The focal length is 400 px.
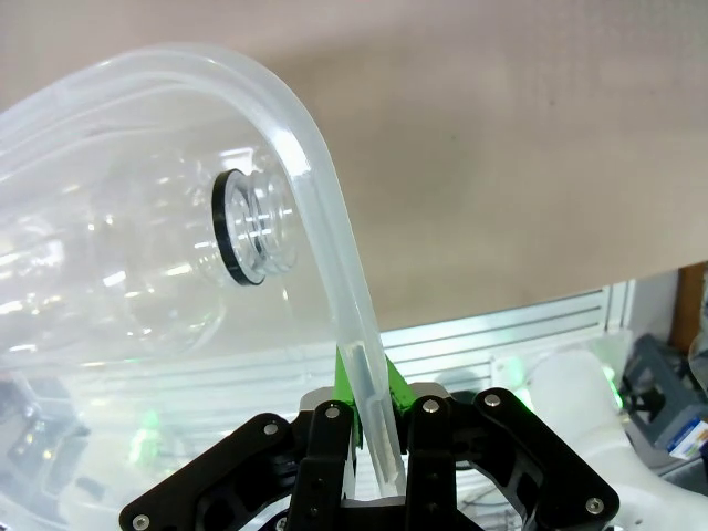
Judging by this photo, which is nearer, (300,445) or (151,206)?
(300,445)

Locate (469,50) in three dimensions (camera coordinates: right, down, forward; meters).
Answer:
(0.081, -0.164, 0.257)

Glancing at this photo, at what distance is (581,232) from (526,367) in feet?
1.014

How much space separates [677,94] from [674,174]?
0.075m

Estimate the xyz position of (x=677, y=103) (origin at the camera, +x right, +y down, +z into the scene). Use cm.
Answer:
(28.3, -15.1, 25.2)

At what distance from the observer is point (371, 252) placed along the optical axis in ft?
1.099

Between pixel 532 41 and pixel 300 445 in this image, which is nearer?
pixel 300 445

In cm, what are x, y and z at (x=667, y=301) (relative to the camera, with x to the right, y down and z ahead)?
(129.1, 11.7, 133.0)

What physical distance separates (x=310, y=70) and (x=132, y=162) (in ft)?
0.553

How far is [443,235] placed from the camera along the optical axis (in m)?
0.325

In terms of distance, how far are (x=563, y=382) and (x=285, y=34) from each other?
21.19 inches

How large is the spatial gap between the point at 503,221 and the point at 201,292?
0.902ft

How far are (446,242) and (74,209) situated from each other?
34.8 cm

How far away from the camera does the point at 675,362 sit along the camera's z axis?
1.364m

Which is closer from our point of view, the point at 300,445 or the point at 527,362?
the point at 300,445

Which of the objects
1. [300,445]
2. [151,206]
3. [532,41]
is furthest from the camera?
[151,206]

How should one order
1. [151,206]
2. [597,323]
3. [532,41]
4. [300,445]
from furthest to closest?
[597,323] > [151,206] > [532,41] > [300,445]

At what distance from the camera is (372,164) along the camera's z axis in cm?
30.1

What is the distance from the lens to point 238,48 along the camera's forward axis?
26.2 centimetres

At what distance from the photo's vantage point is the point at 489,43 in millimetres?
253

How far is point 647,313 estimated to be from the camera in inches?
53.58

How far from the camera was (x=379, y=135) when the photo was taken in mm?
291

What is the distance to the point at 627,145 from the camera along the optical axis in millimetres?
277
